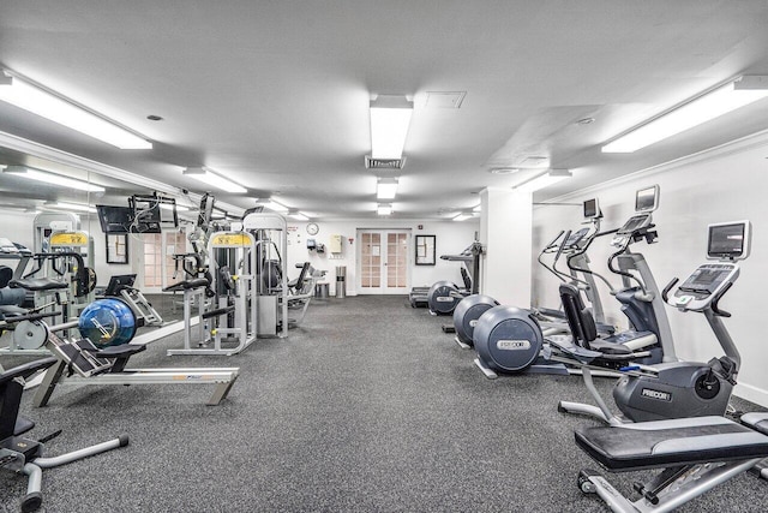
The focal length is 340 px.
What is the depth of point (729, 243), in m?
2.486
